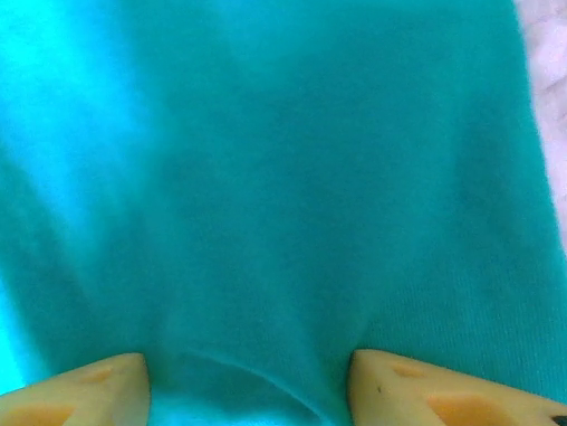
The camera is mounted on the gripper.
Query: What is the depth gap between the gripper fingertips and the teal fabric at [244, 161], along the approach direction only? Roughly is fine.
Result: around 0.01 metres
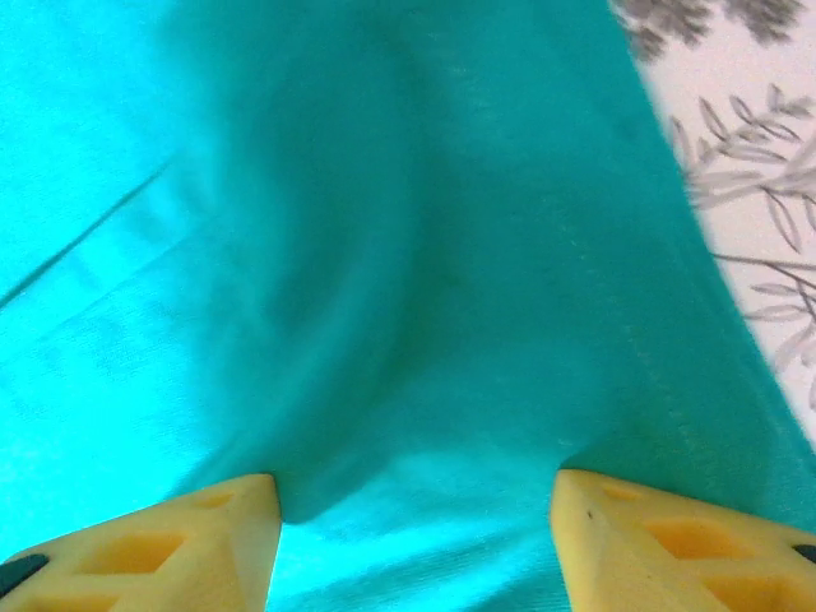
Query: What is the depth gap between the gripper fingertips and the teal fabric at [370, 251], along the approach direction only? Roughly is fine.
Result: around 0.02 metres
